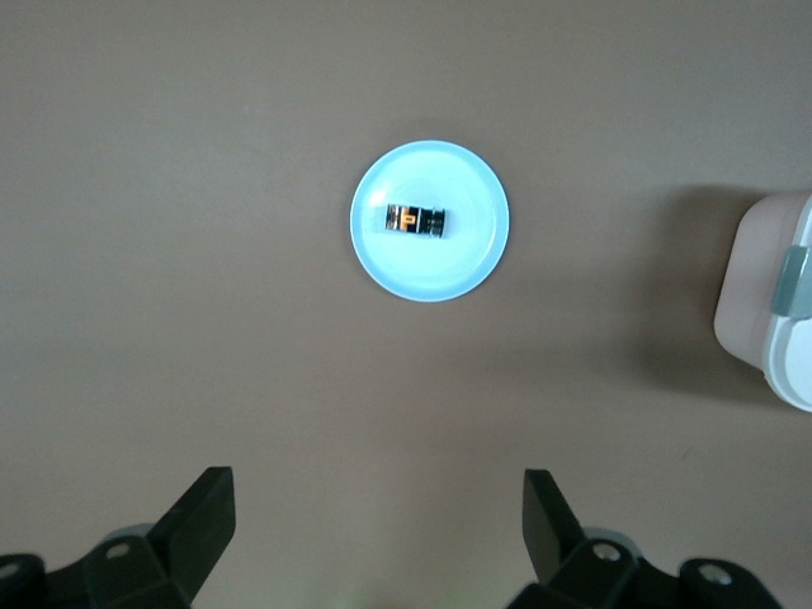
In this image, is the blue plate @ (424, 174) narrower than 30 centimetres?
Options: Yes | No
Yes
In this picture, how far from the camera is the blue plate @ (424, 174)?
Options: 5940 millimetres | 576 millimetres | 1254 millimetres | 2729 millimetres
576 millimetres
